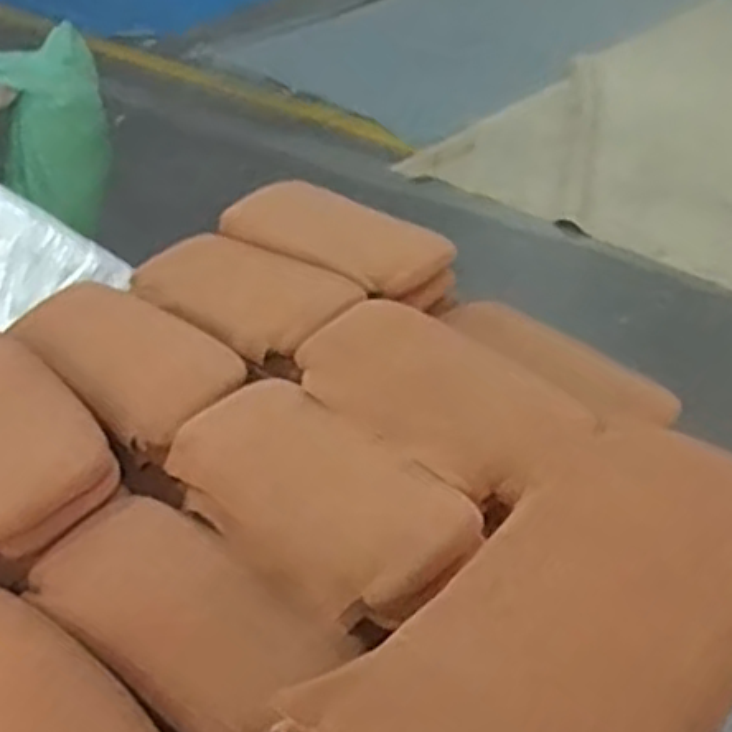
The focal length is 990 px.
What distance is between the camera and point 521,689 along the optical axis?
26.41 inches

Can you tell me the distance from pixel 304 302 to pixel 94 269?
2.981 ft

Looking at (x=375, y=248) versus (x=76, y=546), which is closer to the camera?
(x=76, y=546)

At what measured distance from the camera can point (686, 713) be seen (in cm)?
64.4

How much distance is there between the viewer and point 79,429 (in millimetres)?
1419

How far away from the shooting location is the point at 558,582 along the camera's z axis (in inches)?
28.57

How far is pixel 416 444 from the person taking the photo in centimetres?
133.9

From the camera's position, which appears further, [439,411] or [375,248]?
[375,248]

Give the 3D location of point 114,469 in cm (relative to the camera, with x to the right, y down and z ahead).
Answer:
(-34.9, 14.4, 138.1)

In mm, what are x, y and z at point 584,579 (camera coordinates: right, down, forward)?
(164, 160, 726)

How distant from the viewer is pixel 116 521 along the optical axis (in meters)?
1.352

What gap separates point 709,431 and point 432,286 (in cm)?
88.3

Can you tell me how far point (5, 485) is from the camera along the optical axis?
52.98 inches

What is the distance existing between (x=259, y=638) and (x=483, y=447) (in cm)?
39.4

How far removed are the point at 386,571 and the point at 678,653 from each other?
0.509 metres

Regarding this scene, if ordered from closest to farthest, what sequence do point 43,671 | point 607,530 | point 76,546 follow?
point 607,530 → point 43,671 → point 76,546

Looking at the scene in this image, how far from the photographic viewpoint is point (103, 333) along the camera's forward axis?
1.577 meters

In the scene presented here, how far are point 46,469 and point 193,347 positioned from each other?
0.945 feet

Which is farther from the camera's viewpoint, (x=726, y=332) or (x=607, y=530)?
(x=726, y=332)

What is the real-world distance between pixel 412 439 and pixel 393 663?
25.66 inches

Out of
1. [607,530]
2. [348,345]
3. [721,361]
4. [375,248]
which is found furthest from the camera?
[721,361]

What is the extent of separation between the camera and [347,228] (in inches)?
69.53

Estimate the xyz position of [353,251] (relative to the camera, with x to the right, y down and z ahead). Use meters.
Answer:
(-0.020, -0.197, 1.728)
